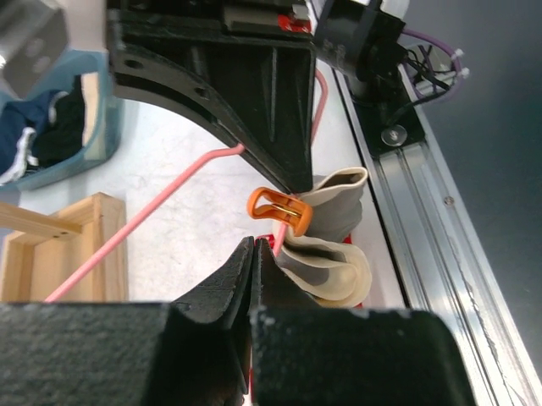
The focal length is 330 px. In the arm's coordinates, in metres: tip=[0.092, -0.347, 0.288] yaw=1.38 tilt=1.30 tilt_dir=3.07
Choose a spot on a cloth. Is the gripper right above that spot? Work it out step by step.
Cloth: pixel (341, 274)
Spot straight below the gripper: (299, 269)
Offset right in the picture ≈ 0.022 m
Offset up in the picture ≈ -0.003 m
Picture right, in the arm's axes = (cos(yaw), sin(yaw)) = (cos(1.38), sin(1.38)) = (0.190, 0.982)
Picture up, in the arm's axes = (-sin(yaw), cos(yaw)) = (-0.982, 0.190)
Move = offset right × picture right + offset up × picture up = 0.022 × (0.190, 0.982) + (-0.003) × (-0.982, 0.190) = (0.007, 0.021) m
Target = tip + move = (0.092, -0.347) + (0.007, 0.021) = (0.099, -0.326) m
Distance to move = √(0.007² + 0.021²) = 0.022 m
Lined up (within 0.02 m)? 0.022 ≥ 0.02, so no
